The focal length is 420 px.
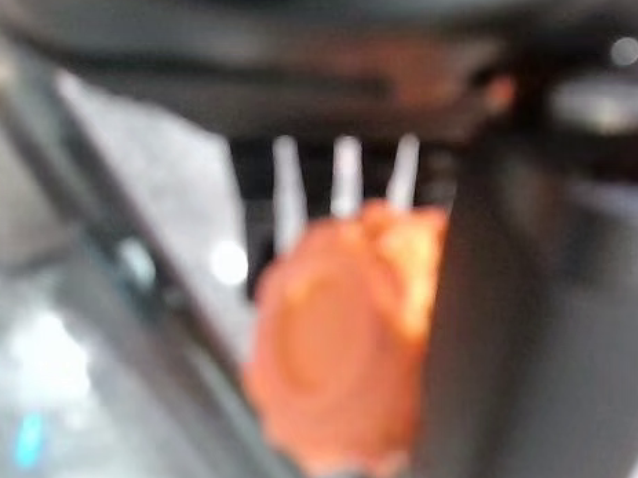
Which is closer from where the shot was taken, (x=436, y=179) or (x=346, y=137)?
(x=346, y=137)

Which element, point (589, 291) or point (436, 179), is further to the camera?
point (436, 179)

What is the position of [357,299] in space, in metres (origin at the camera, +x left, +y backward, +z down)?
(-0.011, -0.116, 0.017)

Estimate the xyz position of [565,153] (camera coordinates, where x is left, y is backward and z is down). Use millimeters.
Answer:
(-29, -47, -10)

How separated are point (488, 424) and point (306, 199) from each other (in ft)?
0.35

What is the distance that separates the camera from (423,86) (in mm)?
58

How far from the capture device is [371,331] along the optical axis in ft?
0.36

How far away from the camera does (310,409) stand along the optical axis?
0.12 m

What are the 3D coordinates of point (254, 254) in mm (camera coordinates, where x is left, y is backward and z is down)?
(23, -155, 6)

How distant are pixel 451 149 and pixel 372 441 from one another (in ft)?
0.29

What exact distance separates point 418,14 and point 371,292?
78 mm

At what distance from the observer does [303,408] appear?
0.12 metres

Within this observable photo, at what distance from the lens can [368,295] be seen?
0.372ft

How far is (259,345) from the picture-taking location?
13.5 cm

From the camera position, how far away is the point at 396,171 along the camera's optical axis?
0.465ft

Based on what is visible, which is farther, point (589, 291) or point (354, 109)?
point (354, 109)

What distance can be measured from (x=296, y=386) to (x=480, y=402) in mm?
75

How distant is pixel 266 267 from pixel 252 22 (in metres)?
0.11

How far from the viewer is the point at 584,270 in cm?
4.4

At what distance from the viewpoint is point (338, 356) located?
116 millimetres

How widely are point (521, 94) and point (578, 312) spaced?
0.03 meters

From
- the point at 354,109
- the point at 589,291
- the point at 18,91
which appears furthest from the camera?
the point at 18,91

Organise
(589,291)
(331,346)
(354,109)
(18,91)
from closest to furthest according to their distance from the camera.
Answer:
(589,291) → (354,109) → (331,346) → (18,91)
